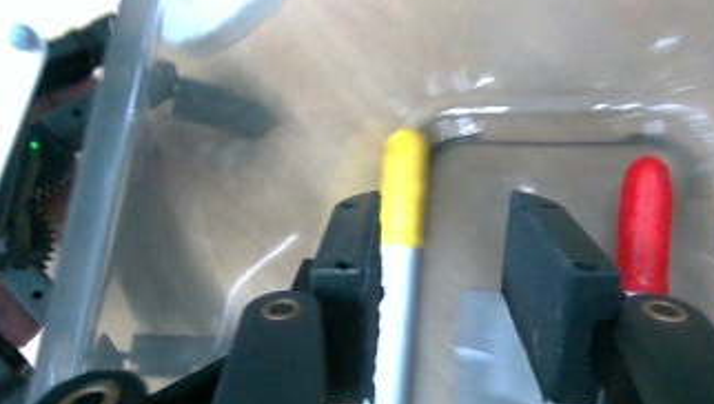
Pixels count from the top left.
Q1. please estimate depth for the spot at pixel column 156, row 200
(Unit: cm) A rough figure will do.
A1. Approx. 24 centimetres.

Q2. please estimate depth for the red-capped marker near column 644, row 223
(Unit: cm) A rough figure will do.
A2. Approx. 16 centimetres.

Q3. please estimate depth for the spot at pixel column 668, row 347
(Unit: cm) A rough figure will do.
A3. Approx. 6 centimetres.

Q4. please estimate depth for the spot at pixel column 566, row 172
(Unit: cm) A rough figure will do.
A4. Approx. 18 centimetres.

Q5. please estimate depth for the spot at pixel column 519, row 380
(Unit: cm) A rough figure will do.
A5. Approx. 17 centimetres.

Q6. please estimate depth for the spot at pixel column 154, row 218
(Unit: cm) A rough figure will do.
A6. Approx. 24 centimetres.

